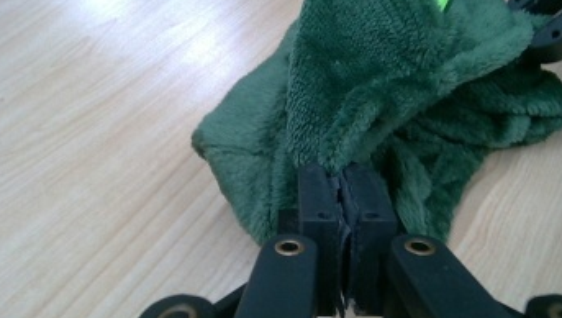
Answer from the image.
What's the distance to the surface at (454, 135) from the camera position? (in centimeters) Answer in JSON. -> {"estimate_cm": 16.7}
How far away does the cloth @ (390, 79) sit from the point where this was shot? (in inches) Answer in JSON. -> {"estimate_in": 4.6}
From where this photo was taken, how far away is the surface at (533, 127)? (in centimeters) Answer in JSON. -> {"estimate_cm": 16.8}
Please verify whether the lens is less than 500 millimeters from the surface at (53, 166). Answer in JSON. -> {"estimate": true}
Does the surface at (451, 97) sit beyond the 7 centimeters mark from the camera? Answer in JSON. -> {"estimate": true}
